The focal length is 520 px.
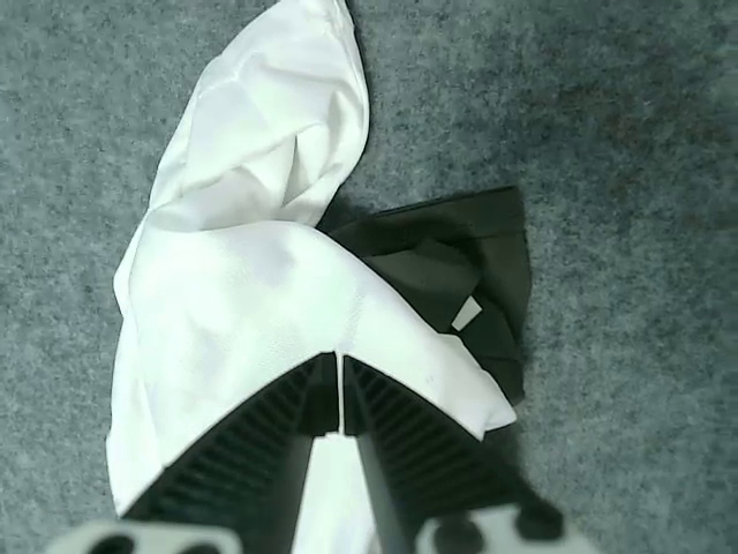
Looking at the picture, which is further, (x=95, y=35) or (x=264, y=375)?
(x=95, y=35)

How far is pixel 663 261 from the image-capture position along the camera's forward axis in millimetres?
213

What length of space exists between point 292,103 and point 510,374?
13.8 cm

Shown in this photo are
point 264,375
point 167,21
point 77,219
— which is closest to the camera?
point 264,375

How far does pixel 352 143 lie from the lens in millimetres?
215

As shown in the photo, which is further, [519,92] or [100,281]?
[100,281]

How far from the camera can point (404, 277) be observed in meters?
0.20

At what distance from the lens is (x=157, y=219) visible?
19.8 centimetres

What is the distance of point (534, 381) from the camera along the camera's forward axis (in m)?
0.23

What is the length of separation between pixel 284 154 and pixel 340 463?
0.409 feet

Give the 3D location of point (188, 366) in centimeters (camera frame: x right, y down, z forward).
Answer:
(-6.8, 3.4, 19.9)

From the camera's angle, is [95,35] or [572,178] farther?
[95,35]

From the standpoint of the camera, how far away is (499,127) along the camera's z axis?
21.4cm

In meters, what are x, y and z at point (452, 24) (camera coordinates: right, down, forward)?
(0.035, -0.102, 0.212)

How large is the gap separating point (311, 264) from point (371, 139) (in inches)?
2.56

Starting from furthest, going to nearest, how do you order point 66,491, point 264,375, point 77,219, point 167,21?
point 66,491
point 77,219
point 167,21
point 264,375

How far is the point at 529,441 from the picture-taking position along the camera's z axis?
0.23 metres

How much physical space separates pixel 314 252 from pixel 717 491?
0.659ft

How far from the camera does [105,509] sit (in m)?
0.28

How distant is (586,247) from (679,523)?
129 millimetres

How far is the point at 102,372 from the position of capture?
0.27 m

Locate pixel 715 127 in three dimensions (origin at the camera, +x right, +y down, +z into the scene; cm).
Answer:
(13.5, -5.8, 20.2)
